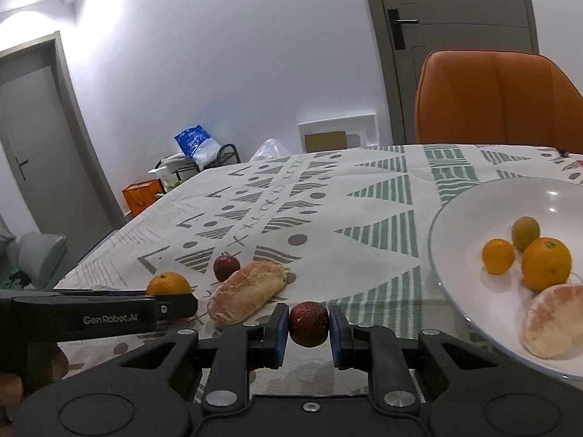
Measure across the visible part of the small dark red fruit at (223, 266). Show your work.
Real span: about 2.4 cm
Edges: (214, 274), (235, 257)
Apparent span = sqrt((235 - 214)^2 + (274 - 257)^2) = 27 px
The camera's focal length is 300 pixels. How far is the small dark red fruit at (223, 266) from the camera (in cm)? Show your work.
Distance = focal length * real span / apparent span = 300 * 2.4 / 27 = 26.7 cm
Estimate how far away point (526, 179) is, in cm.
22.3
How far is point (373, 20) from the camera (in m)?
1.247
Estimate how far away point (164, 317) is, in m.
0.174
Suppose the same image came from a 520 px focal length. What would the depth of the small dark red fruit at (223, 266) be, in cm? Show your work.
Distance = focal length * real span / apparent span = 520 * 2.4 / 27 = 46.2 cm
